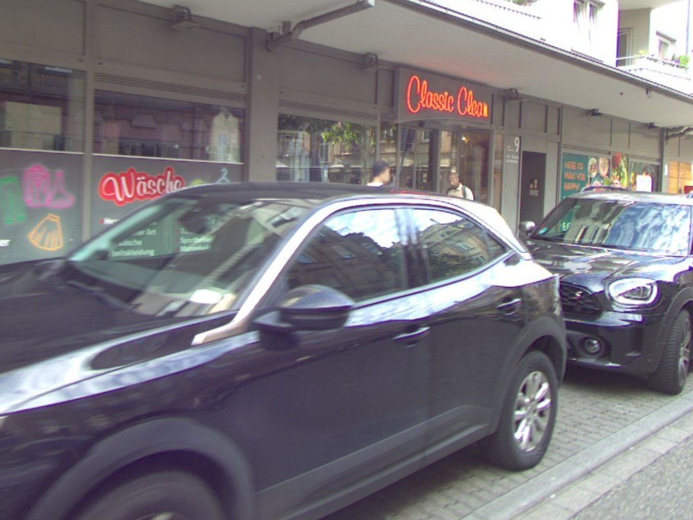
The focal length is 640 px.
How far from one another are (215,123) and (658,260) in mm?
5311

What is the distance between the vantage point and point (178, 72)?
7.64m

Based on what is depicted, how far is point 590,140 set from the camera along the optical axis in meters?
16.5

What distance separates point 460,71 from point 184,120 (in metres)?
5.46

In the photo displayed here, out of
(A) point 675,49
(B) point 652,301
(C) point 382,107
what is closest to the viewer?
(B) point 652,301

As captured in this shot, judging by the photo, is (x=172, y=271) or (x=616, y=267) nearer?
(x=172, y=271)

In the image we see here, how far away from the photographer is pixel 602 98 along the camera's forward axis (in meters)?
15.5

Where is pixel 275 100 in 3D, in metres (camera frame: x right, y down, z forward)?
(-1.00, -2.16, 8.80)

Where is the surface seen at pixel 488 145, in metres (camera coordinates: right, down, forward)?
(2.91, -2.32, 13.75)

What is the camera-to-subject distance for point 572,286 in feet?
17.9

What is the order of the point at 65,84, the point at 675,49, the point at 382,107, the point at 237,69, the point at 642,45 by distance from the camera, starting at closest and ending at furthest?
the point at 65,84 < the point at 237,69 < the point at 382,107 < the point at 642,45 < the point at 675,49

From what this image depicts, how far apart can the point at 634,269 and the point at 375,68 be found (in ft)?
20.4

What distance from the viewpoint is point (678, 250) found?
5.86 meters

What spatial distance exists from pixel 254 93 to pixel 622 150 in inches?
504

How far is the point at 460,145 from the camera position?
43.8ft

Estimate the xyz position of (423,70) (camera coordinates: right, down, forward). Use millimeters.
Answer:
(1316, -3192, 11209)

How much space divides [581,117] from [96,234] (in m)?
15.0

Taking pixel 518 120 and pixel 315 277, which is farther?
pixel 518 120

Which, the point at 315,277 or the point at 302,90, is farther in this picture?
the point at 302,90

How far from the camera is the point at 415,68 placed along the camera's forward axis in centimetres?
1106

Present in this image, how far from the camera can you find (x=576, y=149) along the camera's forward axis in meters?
16.1

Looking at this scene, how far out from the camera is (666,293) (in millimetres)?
5372

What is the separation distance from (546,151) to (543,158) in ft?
0.49
